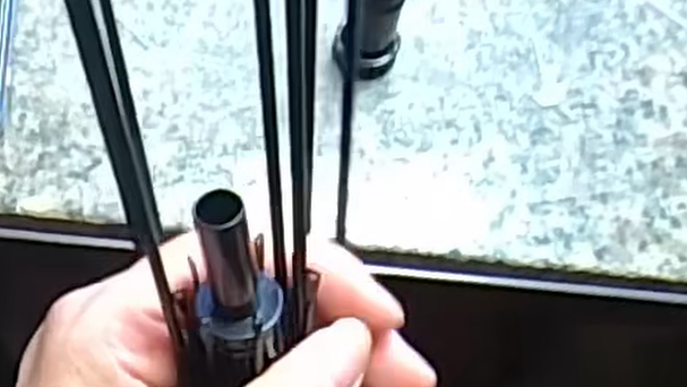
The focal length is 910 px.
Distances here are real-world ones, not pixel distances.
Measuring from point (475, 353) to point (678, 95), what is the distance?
0.520m

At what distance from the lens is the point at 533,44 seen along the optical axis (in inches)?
14.44

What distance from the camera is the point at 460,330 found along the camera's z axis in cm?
85.8

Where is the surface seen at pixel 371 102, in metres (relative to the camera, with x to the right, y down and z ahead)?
(0.010, -0.035, 0.347)

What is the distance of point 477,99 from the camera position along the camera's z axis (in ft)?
1.161

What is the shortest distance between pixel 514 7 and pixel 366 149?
3.53 inches

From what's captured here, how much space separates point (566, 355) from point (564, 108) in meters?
0.523

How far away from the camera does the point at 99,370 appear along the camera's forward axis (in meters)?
0.181

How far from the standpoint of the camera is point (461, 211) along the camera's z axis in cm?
33.5

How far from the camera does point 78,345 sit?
18.2cm

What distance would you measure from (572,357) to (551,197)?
532 millimetres

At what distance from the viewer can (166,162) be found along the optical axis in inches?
12.77

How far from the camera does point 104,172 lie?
1.048 ft

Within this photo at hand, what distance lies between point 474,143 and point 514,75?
0.035 metres

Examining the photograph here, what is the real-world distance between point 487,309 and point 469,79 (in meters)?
0.529

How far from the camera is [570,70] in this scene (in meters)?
0.365

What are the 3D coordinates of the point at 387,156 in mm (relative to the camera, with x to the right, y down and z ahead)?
(15, -14, 339)

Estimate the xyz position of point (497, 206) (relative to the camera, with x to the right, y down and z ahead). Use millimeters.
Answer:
(54, 5, 337)
